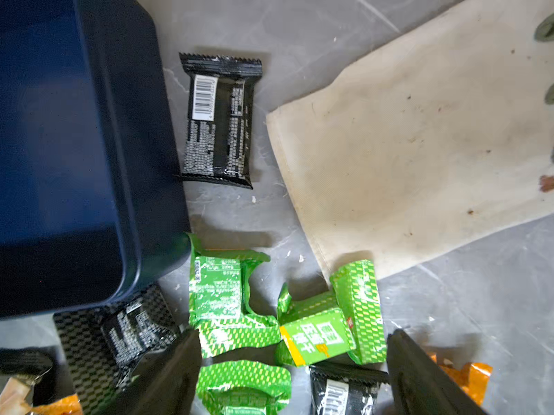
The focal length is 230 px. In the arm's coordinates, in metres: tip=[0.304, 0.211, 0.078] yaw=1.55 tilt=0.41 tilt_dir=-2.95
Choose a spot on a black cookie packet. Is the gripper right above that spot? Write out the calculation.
Black cookie packet: pixel (223, 76)
Spot straight below the gripper: (299, 276)
Error right in the image ≈ -0.053 m
Error up in the image ≈ 0.129 m
Image right, in the arm's axes = (cos(yaw), sin(yaw)) = (cos(1.55), sin(1.55)) = (0.021, 1.000)
Image up, in the arm's axes = (-sin(yaw), cos(yaw)) = (-1.000, 0.021)
Move = error right × image right + error up × image up = -0.053 × (0.021, 1.000) + 0.129 × (-1.000, 0.021) = (-0.130, -0.050) m
Goal = tip + move = (0.304, 0.211) + (-0.130, -0.050) = (0.174, 0.161) m
Distance to move = √((-0.130)² + (-0.050)²) = 0.139 m
Lined up (within 0.02 m)? 0.139 ≥ 0.02, so no
